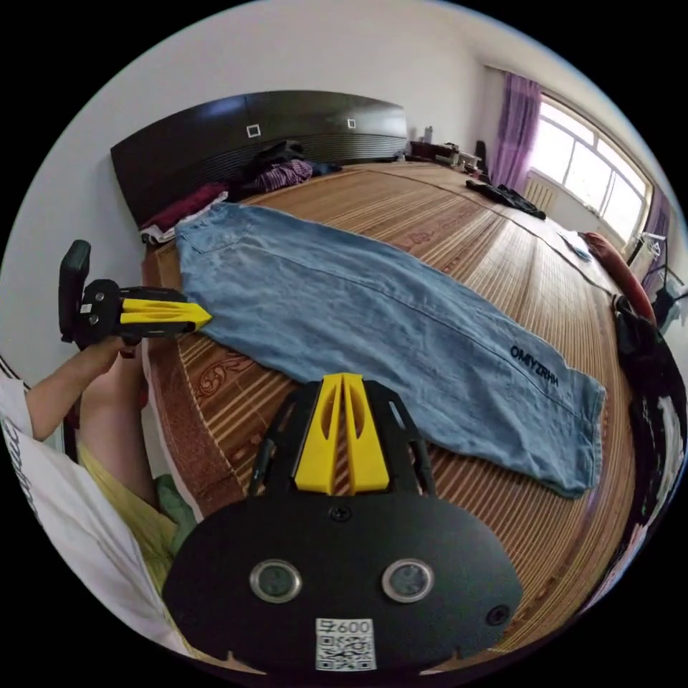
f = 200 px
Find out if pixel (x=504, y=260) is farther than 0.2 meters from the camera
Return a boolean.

True

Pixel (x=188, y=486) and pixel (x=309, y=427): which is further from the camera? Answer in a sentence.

Comparing pixel (x=188, y=486) with pixel (x=309, y=427), the object at greater depth is pixel (x=188, y=486).

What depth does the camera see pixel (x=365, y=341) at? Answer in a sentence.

The z-distance from the camera to pixel (x=365, y=341) is 0.209 meters.

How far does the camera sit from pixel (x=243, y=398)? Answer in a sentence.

Pixel (x=243, y=398) is at a depth of 0.195 meters.

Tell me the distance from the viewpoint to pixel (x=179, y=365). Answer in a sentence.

The photo places pixel (x=179, y=365) at a depth of 0.222 meters.

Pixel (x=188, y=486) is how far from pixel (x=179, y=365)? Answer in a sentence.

distance from pixel (x=179, y=365) to pixel (x=188, y=486) is roughly 0.153 meters

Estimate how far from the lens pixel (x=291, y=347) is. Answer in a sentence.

From the lens, pixel (x=291, y=347) is about 0.213 meters away.

